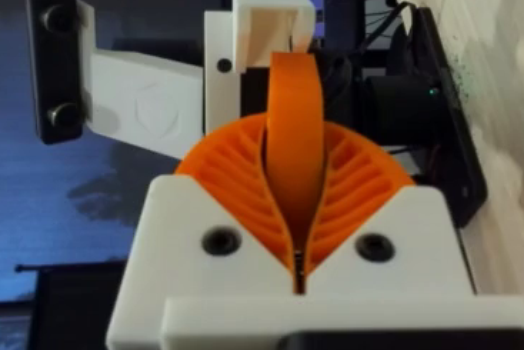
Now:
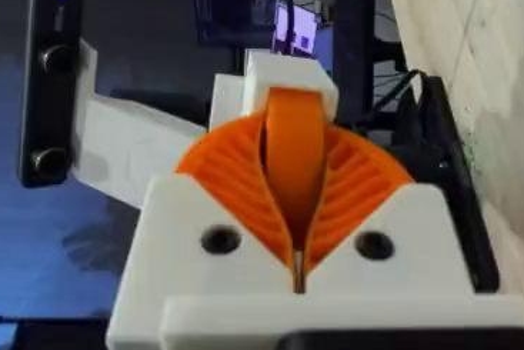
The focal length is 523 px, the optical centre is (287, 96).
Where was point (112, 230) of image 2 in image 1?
[118, 182]
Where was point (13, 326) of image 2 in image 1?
[34, 273]
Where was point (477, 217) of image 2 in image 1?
[466, 136]
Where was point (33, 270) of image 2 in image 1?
[45, 221]
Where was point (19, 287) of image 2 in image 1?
[33, 238]
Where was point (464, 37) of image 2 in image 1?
out of view
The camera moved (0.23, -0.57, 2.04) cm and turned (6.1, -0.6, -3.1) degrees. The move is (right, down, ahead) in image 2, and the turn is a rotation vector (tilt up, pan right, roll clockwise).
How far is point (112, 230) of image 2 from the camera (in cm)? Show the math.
In image 1: (118, 182)
Lens distortion: small
Without the rotation = (118, 182) rotated by (-6.1, 0.6, 3.1) degrees = (114, 231)
Disparity in x = 114 − 112 = 2 px, too small to triangulate
Depth by eye ≈ 222.1 cm
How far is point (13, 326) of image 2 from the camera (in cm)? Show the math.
In image 1: (34, 273)
Lens distortion: small
Without the rotation = (34, 273) rotated by (-6.1, 0.6, 3.1) degrees = (19, 322)
Disparity in x = 19 − 13 = 6 px, too small to triangulate
Depth by eye ≈ 193.0 cm
